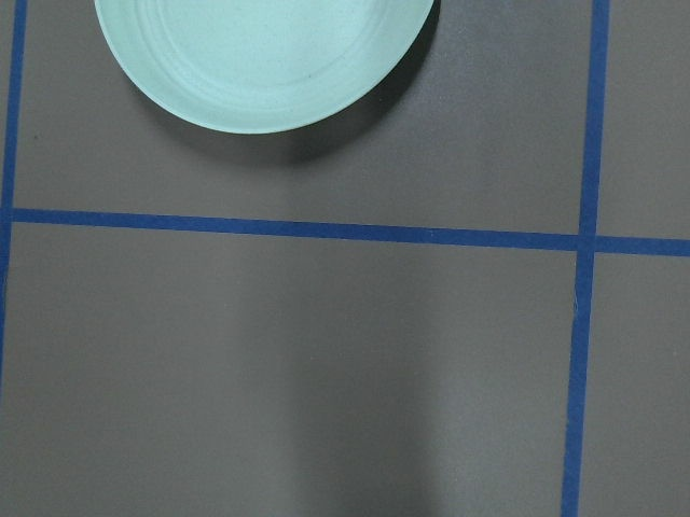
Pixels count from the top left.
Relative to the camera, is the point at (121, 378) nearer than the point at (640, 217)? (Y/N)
N
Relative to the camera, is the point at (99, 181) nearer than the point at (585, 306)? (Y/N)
N
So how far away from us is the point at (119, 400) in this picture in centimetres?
about 36 cm
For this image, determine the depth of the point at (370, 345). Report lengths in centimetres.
about 33 cm
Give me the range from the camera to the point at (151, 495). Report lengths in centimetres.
about 35 cm
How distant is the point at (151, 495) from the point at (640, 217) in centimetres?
about 38 cm
